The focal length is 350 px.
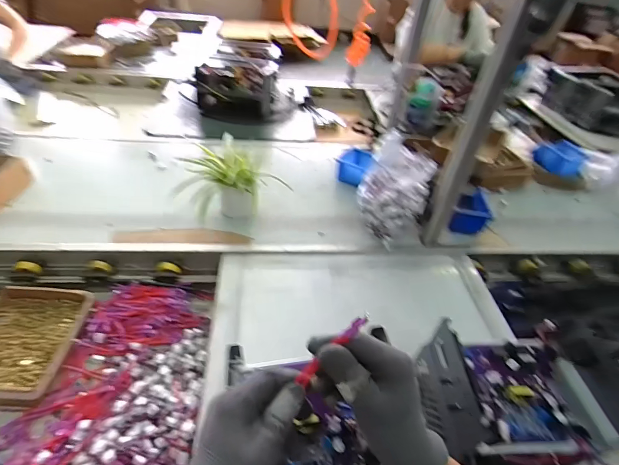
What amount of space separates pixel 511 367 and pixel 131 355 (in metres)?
0.644

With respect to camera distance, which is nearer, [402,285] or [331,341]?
[331,341]

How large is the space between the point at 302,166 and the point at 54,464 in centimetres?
90.0

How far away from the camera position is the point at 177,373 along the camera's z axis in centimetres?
66.3

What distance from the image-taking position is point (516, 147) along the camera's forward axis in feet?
4.479

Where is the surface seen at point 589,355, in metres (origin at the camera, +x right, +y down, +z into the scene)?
(0.391, 0.172, 0.490)

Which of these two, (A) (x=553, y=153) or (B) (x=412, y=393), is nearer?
(B) (x=412, y=393)

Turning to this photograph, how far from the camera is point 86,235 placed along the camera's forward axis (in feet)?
2.676

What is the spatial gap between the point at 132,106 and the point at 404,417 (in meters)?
1.733

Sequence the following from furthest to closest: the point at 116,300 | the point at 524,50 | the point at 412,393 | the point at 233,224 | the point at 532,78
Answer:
the point at 532,78 > the point at 233,224 > the point at 116,300 > the point at 524,50 > the point at 412,393

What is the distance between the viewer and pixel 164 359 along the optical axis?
68.0 cm

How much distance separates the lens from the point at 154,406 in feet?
1.962

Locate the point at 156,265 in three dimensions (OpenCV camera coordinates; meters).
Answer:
(-0.357, 0.076, 0.819)

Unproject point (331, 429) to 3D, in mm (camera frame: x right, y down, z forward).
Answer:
(24, 222, 396)

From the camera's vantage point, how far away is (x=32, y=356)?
2.128 ft

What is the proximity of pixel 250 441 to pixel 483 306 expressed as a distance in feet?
2.100

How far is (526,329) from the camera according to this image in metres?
0.679

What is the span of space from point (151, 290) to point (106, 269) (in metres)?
0.123

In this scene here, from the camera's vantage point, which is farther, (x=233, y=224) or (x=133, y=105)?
(x=133, y=105)

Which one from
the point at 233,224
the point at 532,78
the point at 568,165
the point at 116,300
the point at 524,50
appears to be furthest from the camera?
the point at 532,78

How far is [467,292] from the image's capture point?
2.591 feet

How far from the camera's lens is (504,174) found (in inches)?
44.22

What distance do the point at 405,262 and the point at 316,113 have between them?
1.054 meters
